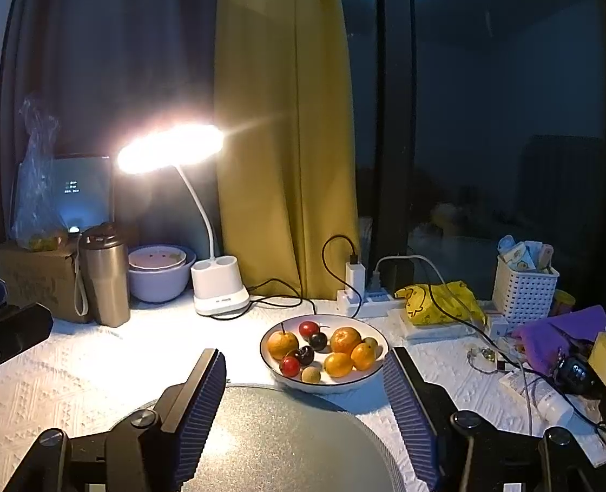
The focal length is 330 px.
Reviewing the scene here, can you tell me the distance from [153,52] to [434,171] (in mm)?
609

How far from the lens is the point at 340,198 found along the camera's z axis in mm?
560

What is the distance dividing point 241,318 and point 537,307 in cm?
52.2

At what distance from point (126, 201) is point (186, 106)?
0.257 m

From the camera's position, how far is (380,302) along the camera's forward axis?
577 millimetres

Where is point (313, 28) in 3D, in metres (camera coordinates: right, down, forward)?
(0.017, -0.358, 0.464)

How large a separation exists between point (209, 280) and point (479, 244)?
577 millimetres

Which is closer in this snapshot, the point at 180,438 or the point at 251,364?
the point at 180,438

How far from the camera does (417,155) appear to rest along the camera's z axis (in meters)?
0.612

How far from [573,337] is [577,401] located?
0.372ft

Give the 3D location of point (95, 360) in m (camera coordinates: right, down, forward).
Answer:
(-0.312, 0.167, 0.408)

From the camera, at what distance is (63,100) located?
0.537 metres

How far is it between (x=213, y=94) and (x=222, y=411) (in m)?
0.519

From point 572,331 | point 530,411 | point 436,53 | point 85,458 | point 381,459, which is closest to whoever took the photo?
point 85,458

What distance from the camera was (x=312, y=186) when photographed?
0.575 meters

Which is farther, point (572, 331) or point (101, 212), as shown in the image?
point (101, 212)

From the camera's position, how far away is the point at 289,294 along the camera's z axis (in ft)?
2.191

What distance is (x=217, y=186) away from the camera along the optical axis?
23.67 inches

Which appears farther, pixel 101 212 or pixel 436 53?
pixel 101 212

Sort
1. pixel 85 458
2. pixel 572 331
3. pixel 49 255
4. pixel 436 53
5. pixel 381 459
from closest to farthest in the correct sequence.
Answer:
pixel 85 458 → pixel 381 459 → pixel 572 331 → pixel 49 255 → pixel 436 53

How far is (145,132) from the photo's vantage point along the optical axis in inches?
23.21

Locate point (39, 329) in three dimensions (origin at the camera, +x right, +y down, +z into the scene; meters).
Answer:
(-0.126, 0.037, 0.119)

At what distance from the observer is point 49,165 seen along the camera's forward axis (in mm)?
524
